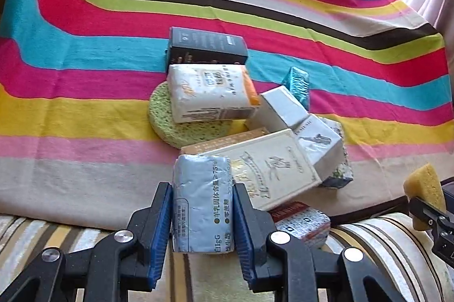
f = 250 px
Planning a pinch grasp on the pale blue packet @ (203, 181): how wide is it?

25 millimetres.

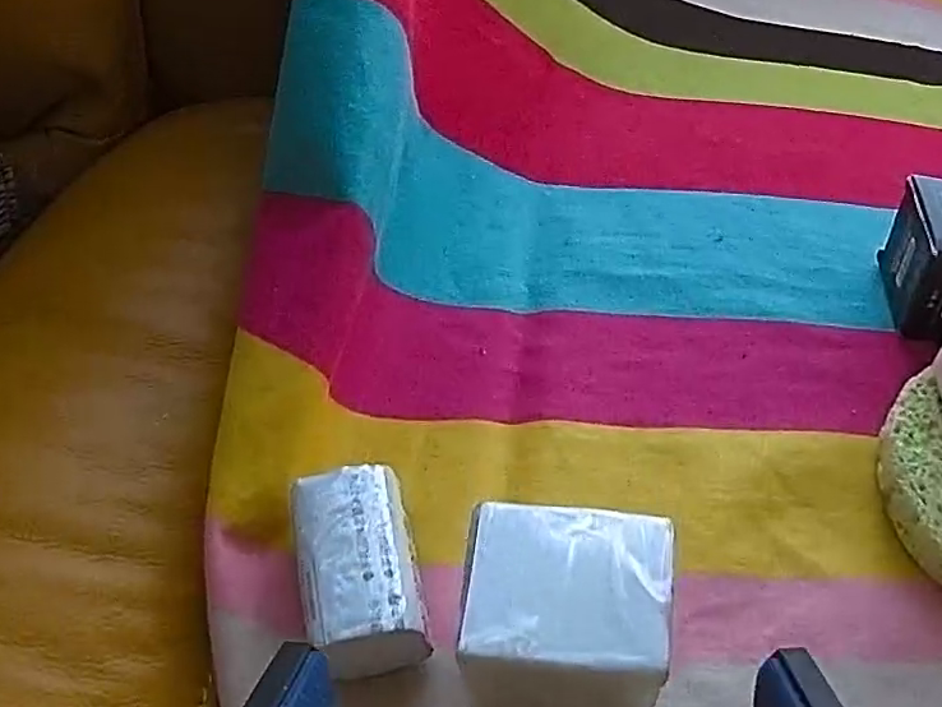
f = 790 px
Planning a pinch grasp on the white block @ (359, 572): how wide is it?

27 millimetres.

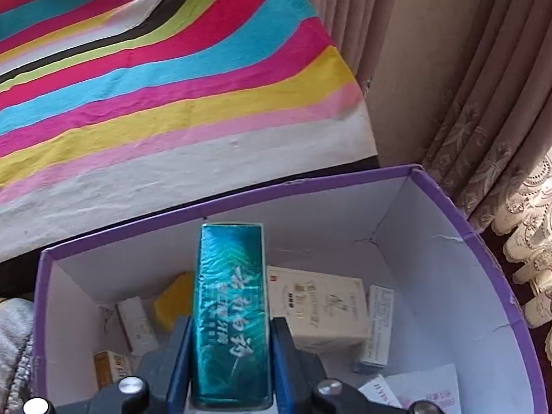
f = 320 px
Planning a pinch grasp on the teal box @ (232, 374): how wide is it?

25 millimetres.

